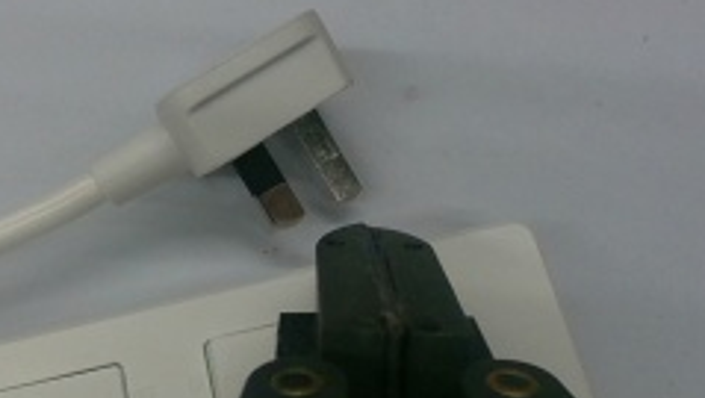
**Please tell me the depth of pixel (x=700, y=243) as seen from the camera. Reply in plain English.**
Somewhere near 147 millimeters.

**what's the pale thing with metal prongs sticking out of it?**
it's a white electrical plug on a cord.

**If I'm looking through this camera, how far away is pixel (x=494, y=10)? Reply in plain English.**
Close to 167 millimeters.

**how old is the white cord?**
i can't tell how old it is from a photo.

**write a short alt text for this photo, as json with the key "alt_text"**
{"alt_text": "a white plug lying on a pale surface beside a white panel, with a dark gripper in the foreground"}

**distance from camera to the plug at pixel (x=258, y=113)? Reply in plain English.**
Somewhere near 117 millimeters.

